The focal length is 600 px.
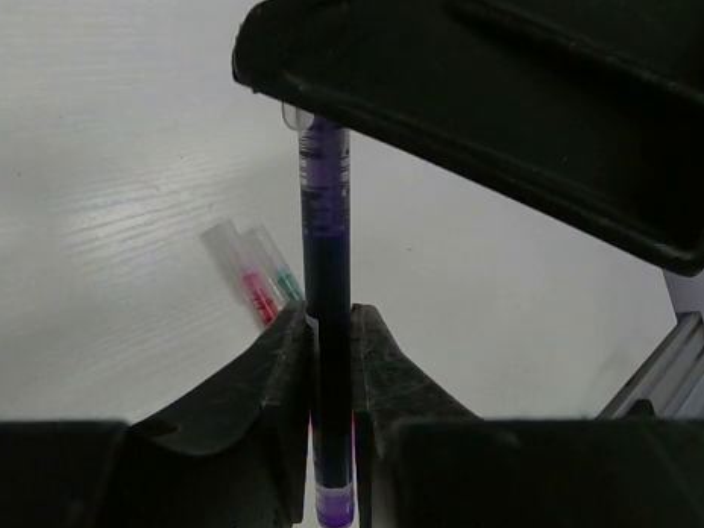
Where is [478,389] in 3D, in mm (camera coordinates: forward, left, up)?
(427, -91, -89)

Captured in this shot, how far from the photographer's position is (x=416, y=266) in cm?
40.2

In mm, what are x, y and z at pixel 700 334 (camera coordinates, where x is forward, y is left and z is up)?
(716, -423, -86)

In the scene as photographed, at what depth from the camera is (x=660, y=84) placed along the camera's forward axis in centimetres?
8.9

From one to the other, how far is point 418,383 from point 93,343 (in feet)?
0.68

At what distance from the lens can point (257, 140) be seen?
330 mm

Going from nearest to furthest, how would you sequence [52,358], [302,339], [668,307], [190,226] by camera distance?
[302,339] < [52,358] < [190,226] < [668,307]

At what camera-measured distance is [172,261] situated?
0.29 metres

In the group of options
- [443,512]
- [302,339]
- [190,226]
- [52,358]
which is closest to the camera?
[443,512]

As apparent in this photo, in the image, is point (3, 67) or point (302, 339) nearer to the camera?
point (302, 339)

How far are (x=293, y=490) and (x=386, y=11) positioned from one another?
85 millimetres

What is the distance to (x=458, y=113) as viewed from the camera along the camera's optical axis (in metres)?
0.10

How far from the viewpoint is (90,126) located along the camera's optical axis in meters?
0.27

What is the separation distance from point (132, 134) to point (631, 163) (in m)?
0.24

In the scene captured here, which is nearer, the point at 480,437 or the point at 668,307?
the point at 480,437

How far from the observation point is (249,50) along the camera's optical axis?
0.09 meters

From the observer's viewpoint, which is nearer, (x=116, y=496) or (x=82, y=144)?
(x=116, y=496)

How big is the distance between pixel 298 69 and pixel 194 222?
0.21m

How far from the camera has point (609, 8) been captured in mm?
88

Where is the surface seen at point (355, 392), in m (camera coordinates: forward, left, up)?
(0.089, -0.001, -0.019)

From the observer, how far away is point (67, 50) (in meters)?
0.27

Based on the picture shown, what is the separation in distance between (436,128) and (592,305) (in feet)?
1.67

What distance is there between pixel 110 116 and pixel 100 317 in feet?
0.31
